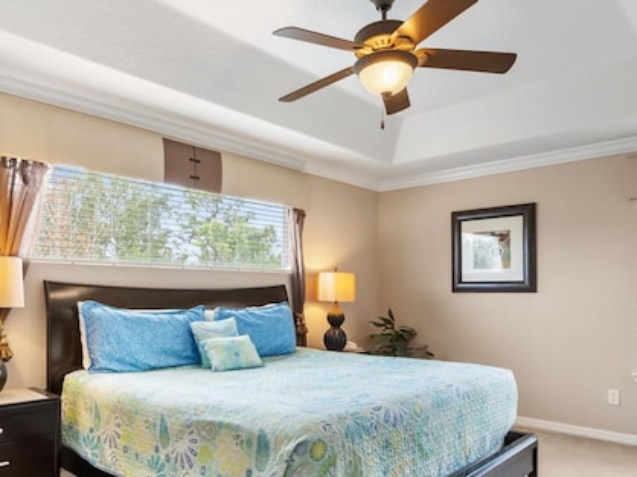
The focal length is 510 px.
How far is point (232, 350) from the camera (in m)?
3.312
